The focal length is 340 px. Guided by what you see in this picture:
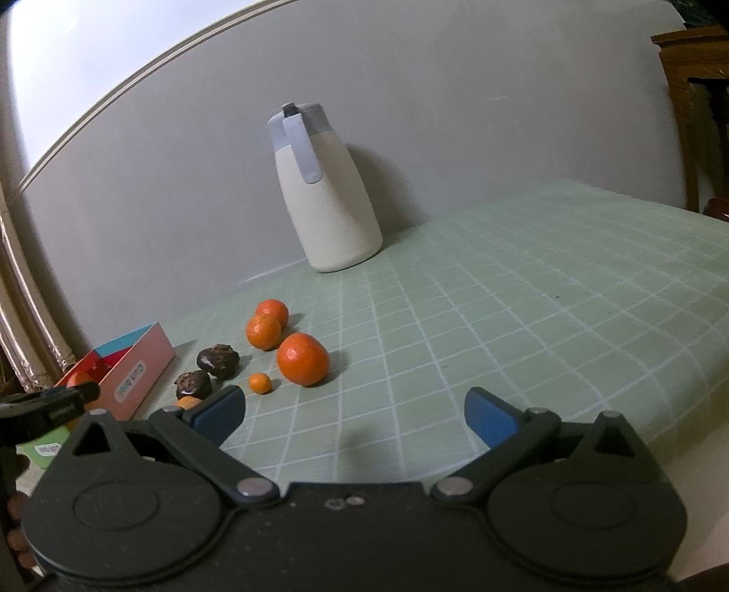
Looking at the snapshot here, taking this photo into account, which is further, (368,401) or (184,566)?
(368,401)

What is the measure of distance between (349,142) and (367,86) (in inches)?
4.74

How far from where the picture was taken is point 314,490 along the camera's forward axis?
5.6cm

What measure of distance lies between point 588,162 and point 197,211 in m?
0.868

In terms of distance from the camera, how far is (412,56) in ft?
1.696

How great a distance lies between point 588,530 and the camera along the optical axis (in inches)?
1.46

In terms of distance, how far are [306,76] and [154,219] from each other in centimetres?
44.2

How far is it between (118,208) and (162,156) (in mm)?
172

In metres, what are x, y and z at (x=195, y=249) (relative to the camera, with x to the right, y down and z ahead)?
(-0.346, -0.131, 0.668)

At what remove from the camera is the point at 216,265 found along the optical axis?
68.2 centimetres

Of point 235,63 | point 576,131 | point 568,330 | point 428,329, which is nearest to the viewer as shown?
point 568,330

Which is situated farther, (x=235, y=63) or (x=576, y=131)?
(x=576, y=131)

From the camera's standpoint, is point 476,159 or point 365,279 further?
point 476,159

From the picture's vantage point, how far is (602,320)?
0.205 meters

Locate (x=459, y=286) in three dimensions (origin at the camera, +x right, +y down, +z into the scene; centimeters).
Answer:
(10.9, -2.5, 35.0)

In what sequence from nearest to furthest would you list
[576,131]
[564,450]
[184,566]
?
[184,566] → [564,450] → [576,131]

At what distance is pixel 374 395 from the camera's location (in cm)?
24.0

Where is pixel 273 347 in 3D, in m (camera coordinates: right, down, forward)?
(-0.094, 0.042, 0.377)

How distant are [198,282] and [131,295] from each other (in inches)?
8.24

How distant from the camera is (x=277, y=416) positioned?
0.257 m

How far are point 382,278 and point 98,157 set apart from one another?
0.734 metres

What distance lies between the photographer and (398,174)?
2.010 feet

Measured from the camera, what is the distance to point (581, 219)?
386 mm
